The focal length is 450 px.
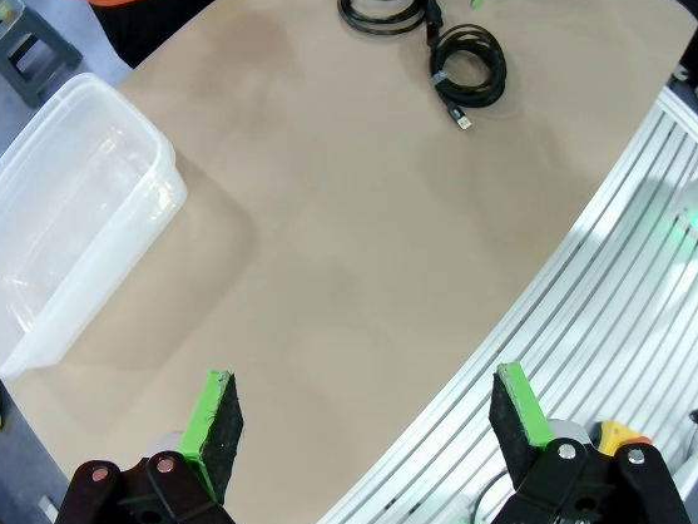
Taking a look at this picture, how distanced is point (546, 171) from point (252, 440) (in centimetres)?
46.0

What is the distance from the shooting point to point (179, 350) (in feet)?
1.59

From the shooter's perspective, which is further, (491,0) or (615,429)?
(491,0)

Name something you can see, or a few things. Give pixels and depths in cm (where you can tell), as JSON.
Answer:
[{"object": "clear plastic bin", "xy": [54, 228]}, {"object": "ribbed metal rail", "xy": [643, 277], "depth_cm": 61.2}]

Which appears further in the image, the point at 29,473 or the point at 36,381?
the point at 29,473

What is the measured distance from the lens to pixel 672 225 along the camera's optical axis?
62.7 centimetres

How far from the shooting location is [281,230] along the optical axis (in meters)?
0.51

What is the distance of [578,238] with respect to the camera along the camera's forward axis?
0.63m

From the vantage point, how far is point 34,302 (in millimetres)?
498

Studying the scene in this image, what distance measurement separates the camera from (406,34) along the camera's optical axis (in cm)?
56.0

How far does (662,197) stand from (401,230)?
0.50 meters

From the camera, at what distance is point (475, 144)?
51.8 centimetres

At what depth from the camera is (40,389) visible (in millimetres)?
482

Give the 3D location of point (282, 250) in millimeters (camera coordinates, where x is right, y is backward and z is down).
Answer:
(-74, -503, -13)

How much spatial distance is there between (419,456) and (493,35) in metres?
0.56

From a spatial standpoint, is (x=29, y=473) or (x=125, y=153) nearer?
(x=125, y=153)

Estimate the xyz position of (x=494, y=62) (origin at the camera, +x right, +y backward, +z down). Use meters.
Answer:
(0.179, -0.509, -0.249)

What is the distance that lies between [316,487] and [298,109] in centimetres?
44.0
